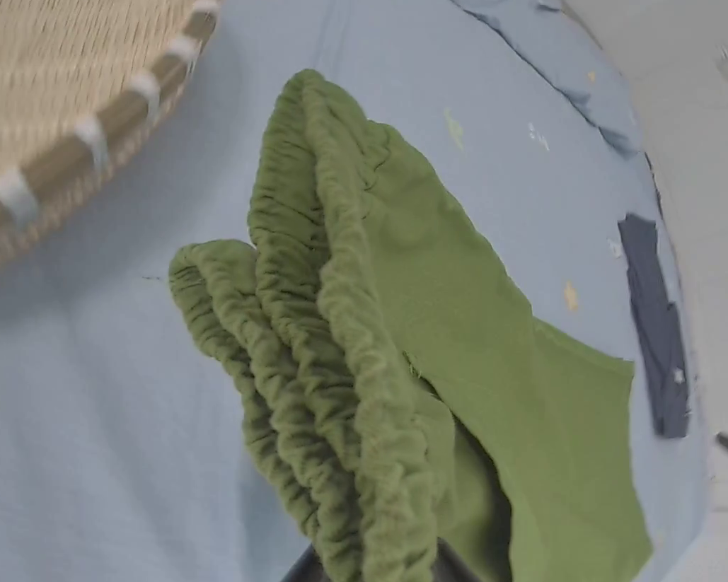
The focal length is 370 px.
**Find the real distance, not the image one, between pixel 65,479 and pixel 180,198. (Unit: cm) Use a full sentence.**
Pixel 65,479 and pixel 180,198 are 14.6 cm apart.

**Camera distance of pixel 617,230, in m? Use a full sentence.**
The estimated depth of pixel 617,230 from the camera is 0.573 m.

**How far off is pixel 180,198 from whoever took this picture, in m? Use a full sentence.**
The estimated depth of pixel 180,198 from the camera is 0.184 m.

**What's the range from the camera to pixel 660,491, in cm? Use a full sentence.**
The camera sees pixel 660,491 at a depth of 43.2 cm.

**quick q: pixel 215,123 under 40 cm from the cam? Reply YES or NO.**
YES

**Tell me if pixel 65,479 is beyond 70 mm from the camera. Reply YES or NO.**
YES

